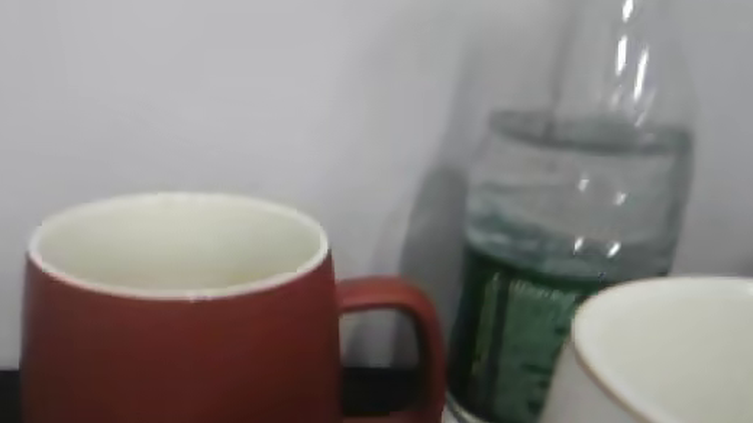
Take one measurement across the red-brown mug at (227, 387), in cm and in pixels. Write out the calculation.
Real size ≈ 10.9 cm
Opposite edges: (22, 387), (443, 387)
Apparent size = 443 - 22 = 421 px
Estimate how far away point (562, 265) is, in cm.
17.8
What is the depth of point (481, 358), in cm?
19.9
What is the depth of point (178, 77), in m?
0.23
